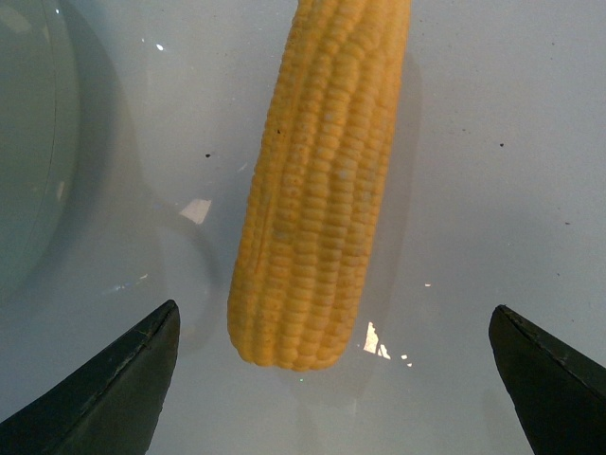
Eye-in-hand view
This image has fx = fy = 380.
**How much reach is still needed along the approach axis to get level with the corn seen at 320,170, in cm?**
Approximately 4.0 centimeters.

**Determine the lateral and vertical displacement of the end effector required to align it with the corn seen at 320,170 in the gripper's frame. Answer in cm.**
0.2 centimeters to the left, 2.6 centimeters up.

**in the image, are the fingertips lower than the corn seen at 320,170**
Yes.

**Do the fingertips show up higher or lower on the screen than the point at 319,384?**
Higher.

